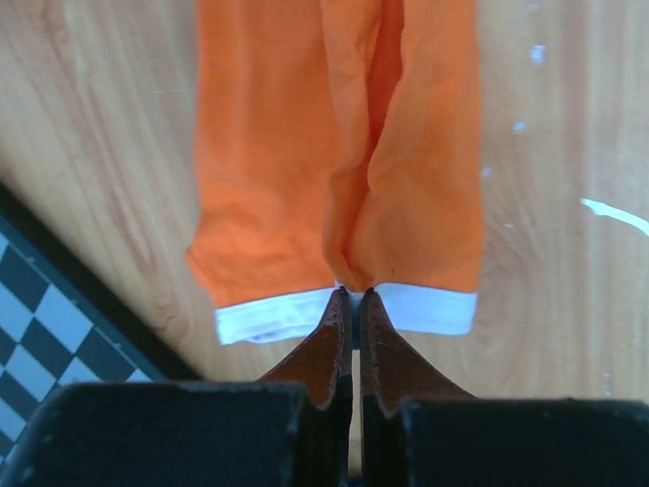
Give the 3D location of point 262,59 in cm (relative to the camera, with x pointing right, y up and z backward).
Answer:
(-2.5, 7.6, -18.3)

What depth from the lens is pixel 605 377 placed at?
185 mm

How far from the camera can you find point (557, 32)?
14.9 centimetres

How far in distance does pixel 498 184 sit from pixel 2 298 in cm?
31.4

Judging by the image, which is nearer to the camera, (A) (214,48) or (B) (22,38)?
(A) (214,48)

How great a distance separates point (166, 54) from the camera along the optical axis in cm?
21.4

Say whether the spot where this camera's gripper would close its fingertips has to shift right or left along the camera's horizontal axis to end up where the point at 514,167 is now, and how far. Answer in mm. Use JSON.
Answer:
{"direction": "right", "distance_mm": 65}

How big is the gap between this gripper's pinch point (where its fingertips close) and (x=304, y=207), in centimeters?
6.3

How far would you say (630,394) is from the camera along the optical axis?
18.3 centimetres

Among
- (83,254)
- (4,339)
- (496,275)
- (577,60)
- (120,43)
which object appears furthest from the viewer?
(4,339)

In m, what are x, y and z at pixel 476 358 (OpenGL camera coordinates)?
(0.074, -0.056, -0.207)

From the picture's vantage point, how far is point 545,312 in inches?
7.32

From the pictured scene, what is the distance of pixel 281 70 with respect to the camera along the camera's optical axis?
183 millimetres

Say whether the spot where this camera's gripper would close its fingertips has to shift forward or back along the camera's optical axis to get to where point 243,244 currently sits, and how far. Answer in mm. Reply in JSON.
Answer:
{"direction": "forward", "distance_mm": 63}

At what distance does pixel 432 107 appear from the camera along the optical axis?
0.151 m

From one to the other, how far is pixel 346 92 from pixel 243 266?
0.097 m

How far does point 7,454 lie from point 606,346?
0.452 metres

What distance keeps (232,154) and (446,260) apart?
0.104m

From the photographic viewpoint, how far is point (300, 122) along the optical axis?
0.617ft

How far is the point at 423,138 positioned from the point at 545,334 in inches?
4.23

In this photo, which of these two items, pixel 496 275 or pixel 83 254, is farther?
pixel 83 254

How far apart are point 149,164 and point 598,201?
217 mm

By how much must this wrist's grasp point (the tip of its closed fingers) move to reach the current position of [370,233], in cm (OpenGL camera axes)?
(0.5, 2.2, -0.4)

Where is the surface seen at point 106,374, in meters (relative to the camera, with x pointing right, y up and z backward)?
(-0.138, -0.084, -0.289)

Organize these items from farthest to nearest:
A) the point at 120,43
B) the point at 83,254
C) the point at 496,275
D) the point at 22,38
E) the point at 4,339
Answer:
1. the point at 4,339
2. the point at 83,254
3. the point at 22,38
4. the point at 120,43
5. the point at 496,275

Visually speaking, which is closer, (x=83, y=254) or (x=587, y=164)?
(x=587, y=164)

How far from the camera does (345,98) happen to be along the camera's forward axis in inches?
6.38
